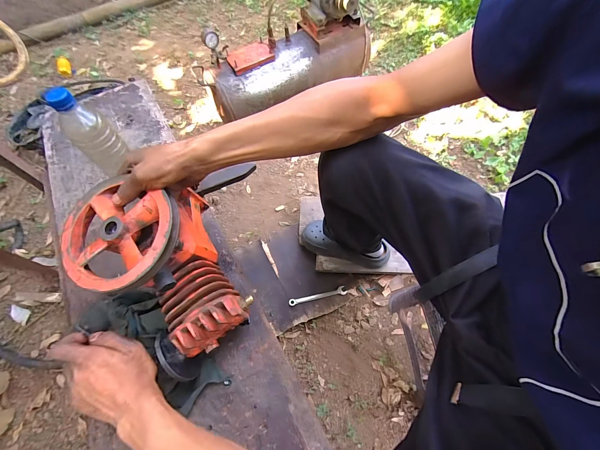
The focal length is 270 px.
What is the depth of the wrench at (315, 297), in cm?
87.2
